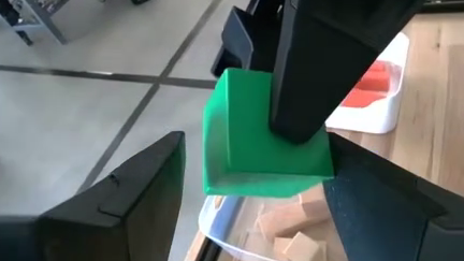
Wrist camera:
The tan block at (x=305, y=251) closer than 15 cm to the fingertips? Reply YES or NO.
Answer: NO.
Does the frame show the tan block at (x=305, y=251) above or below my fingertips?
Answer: Below.
